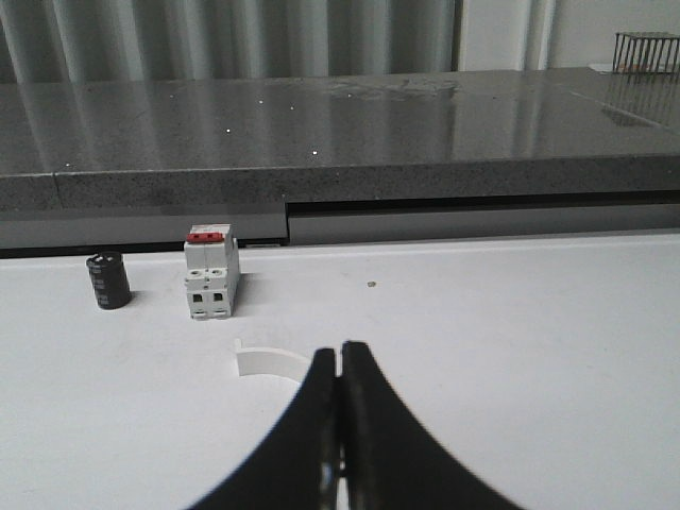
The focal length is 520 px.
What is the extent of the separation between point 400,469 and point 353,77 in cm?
104.7

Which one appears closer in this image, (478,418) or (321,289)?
(478,418)

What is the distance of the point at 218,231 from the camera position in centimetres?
46.8

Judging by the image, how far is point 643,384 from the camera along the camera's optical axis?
38.3cm

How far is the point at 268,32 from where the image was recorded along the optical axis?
1.01 m

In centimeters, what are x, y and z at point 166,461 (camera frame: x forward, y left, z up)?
(32.9, 10.6, -13.6)

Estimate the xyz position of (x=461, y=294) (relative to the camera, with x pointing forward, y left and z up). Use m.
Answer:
(0.496, -0.119, -0.049)

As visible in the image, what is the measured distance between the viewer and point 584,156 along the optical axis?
0.55 metres

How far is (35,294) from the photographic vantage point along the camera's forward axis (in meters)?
0.51

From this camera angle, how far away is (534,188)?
562 millimetres

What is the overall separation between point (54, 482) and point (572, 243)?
52.8 cm

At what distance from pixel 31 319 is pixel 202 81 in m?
0.67

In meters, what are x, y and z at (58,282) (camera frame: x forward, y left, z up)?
(0.529, 0.279, -0.040)

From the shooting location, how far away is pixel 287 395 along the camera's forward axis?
1.245 feet

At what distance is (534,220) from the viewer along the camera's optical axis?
60.2cm

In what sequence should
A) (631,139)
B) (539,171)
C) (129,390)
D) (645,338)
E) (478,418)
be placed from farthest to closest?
(631,139), (539,171), (645,338), (129,390), (478,418)

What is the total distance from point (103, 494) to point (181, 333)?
0.515 feet

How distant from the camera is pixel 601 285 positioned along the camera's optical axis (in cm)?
50.7

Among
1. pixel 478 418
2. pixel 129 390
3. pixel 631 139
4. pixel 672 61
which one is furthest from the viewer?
pixel 672 61

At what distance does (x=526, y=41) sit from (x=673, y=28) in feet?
1.03

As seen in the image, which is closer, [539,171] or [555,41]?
[539,171]

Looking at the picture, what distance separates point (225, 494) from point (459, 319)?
0.42m

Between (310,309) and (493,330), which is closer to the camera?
(493,330)
